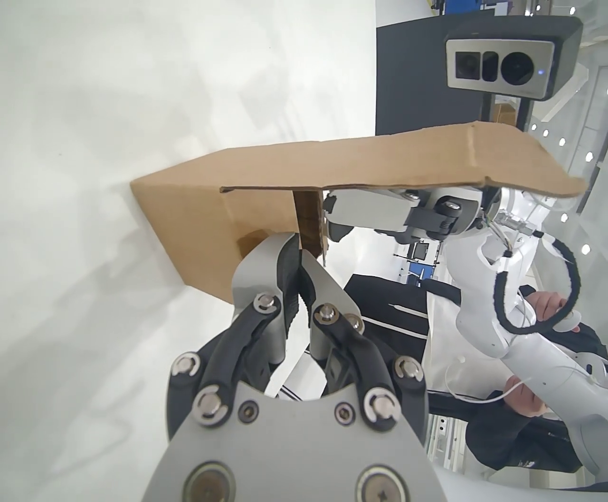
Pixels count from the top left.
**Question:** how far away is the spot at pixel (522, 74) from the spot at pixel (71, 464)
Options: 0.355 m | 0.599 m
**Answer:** 0.355 m

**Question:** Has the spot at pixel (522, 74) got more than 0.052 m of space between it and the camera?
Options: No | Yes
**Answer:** Yes

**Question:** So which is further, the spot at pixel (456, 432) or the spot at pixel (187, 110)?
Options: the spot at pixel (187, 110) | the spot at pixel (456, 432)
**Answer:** the spot at pixel (456, 432)

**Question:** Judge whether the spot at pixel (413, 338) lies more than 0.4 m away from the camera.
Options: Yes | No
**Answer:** Yes

